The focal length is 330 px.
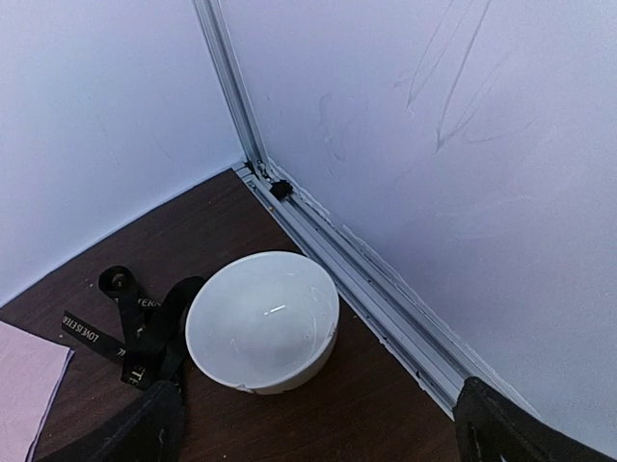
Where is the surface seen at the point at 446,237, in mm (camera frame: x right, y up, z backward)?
(95, -6, -219)

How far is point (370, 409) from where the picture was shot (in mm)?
217

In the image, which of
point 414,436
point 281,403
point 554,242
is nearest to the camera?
point 554,242

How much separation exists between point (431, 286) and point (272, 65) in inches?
11.44

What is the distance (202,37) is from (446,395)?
0.53m

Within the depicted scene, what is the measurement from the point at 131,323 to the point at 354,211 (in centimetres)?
26.7

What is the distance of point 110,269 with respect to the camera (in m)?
0.35

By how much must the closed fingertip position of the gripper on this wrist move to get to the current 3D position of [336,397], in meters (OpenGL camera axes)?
(0.017, -0.076, -0.137)

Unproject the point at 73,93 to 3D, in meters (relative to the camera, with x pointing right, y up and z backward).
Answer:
(-0.342, 0.193, -0.352)

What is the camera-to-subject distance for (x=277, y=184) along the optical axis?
0.48 meters

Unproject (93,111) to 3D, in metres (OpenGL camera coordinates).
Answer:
(-0.321, 0.172, -0.380)

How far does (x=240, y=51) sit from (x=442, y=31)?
13.80 inches

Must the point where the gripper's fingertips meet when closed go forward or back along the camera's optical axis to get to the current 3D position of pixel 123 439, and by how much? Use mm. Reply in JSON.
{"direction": "back", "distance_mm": 32}

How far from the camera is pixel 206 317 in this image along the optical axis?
0.786 feet

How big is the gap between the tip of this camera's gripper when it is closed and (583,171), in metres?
0.14

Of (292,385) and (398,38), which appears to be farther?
(292,385)

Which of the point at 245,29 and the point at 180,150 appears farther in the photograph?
the point at 180,150

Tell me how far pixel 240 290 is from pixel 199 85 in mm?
351

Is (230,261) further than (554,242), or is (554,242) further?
(230,261)

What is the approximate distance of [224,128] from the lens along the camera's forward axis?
509 millimetres

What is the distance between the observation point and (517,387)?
7.78 inches

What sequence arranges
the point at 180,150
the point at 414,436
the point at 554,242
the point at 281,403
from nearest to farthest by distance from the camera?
1. the point at 554,242
2. the point at 414,436
3. the point at 281,403
4. the point at 180,150

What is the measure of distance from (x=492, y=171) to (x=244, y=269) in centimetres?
19.5

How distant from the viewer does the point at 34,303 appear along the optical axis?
0.37m

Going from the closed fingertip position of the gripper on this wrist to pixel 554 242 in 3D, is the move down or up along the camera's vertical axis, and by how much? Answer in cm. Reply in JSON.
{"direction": "up", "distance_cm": 4.8}

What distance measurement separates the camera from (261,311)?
0.873ft

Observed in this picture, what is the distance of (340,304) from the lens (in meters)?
0.29
